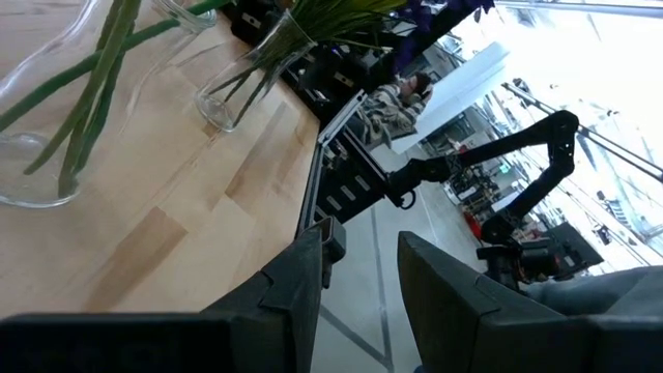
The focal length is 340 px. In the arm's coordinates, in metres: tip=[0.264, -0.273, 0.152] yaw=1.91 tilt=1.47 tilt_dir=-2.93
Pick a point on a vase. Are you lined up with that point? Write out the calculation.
Vase: pixel (37, 185)
Going straight down, the gripper lands: below the picture
Offset right in the picture ≈ -0.091 m
Offset up in the picture ≈ 0.072 m
Picture right, in the arm's axes = (cos(yaw), sin(yaw)) = (cos(1.91), sin(1.91)) = (-0.333, 0.943)
Picture up, in the arm's axes = (-sin(yaw), cos(yaw)) = (-0.943, -0.333)
Move = offset right × picture right + offset up × picture up = -0.091 × (-0.333, 0.943) + 0.072 × (-0.943, -0.333) = (-0.038, -0.110) m
Target = tip + move = (0.264, -0.273) + (-0.038, -0.110) = (0.226, -0.383) m
Length of the move = √((-0.038)² + (-0.110)²) = 0.116 m
Lined up (within 0.02 m)? 0.116 ≥ 0.02, so no
